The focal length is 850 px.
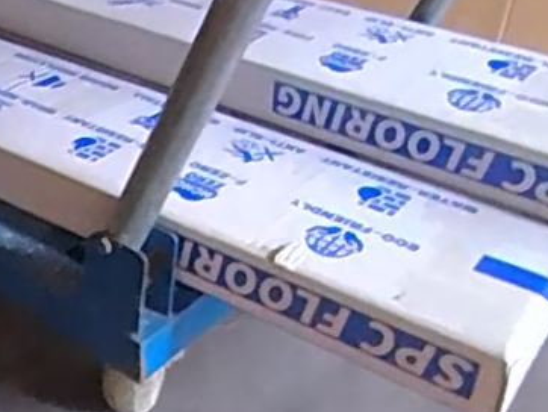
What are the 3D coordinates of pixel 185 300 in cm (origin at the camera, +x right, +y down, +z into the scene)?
(-7.1, 7.6, 67.5)

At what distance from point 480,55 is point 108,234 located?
404 millimetres

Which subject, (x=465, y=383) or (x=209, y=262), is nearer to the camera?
(x=465, y=383)

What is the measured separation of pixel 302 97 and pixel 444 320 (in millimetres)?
283

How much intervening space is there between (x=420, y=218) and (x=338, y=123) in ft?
0.415

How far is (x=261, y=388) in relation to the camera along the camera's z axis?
0.901 m

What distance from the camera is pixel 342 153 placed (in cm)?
76.0

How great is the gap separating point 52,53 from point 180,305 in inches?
14.49

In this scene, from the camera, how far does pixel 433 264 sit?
634 mm

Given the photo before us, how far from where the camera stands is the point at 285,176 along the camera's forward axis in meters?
0.727

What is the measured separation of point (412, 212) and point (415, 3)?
0.982 feet

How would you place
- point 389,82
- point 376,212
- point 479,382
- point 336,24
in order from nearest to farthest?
point 479,382 < point 376,212 < point 389,82 < point 336,24

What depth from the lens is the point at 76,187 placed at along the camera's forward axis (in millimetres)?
677

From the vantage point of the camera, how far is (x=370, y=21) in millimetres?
878

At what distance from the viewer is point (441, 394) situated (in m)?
0.583

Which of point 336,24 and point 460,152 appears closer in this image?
point 460,152

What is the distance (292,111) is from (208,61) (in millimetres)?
284

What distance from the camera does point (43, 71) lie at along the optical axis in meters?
0.875

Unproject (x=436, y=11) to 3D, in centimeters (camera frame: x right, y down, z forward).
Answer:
(16.1, -19.5, 88.7)

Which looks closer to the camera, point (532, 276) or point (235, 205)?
point (532, 276)

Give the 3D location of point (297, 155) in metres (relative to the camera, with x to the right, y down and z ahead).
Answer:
(0.020, -0.044, 0.754)

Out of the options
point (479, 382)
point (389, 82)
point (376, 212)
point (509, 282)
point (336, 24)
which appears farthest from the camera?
point (336, 24)

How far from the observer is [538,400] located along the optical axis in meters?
0.949
